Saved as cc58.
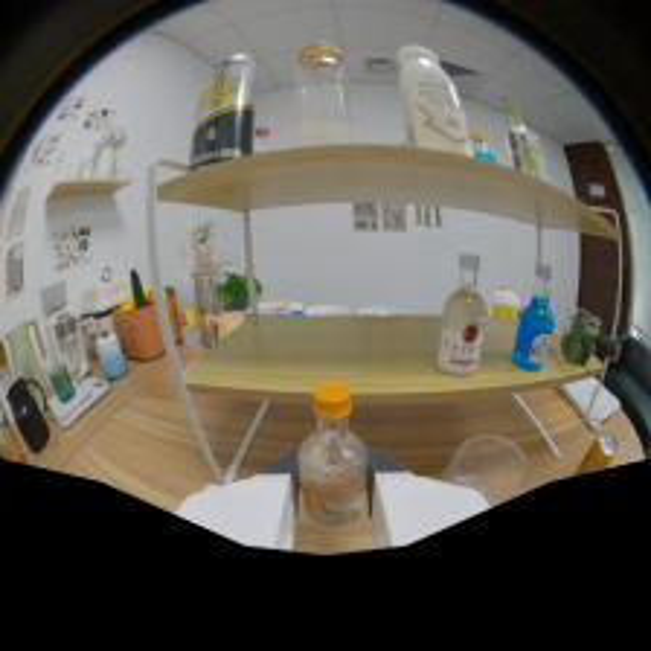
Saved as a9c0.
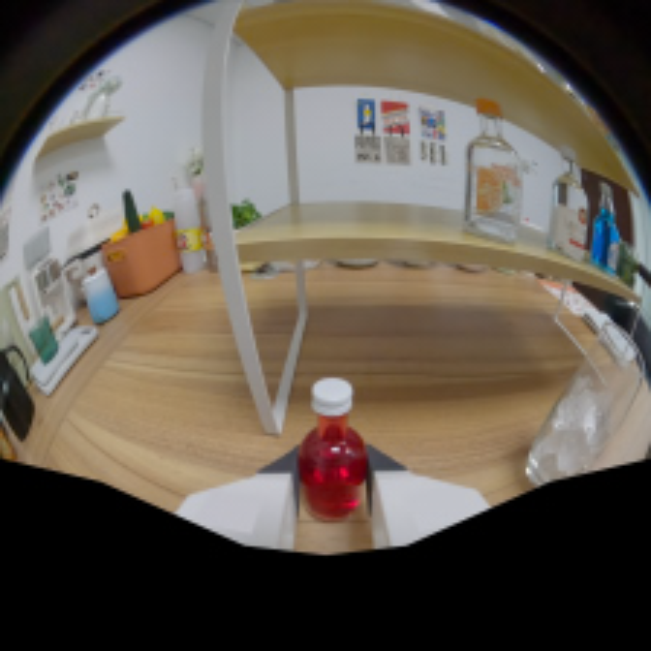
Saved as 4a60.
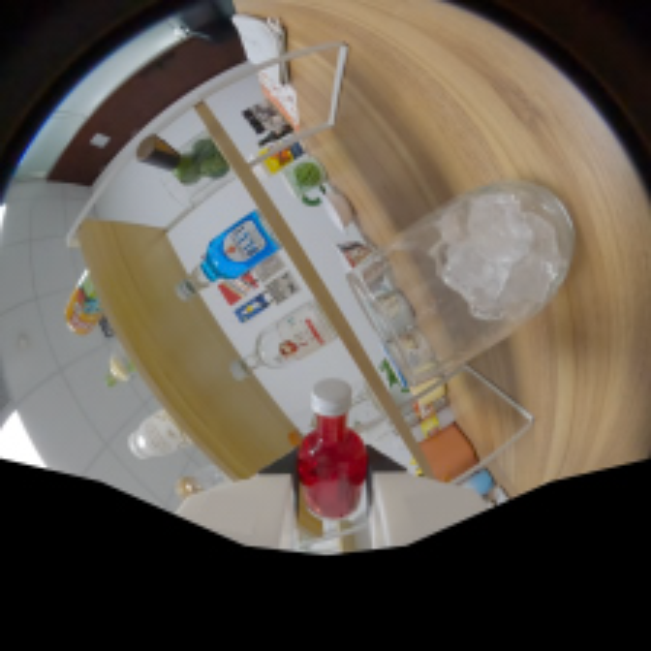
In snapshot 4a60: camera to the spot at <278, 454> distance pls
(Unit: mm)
That's 308 mm.

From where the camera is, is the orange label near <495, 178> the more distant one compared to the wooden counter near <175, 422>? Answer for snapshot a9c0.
No.

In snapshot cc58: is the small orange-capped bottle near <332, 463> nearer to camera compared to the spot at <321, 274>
Yes.

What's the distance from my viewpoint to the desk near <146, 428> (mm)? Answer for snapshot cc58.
331 mm, roughly.

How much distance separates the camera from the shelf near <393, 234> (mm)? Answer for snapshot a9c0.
It's 116 mm away.

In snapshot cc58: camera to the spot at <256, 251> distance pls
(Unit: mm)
Roughly 1975 mm.

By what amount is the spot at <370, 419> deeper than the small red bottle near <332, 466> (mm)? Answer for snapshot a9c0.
I'd say 107 mm.

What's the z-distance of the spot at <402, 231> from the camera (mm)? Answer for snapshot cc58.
Roughly 1808 mm.

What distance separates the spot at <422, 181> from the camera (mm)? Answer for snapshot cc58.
The spot at <422, 181> sits about 174 mm away.

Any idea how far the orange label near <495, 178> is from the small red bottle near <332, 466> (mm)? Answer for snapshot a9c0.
Looks like 170 mm.

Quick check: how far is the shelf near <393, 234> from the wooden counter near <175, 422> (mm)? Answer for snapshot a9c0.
Around 243 mm.

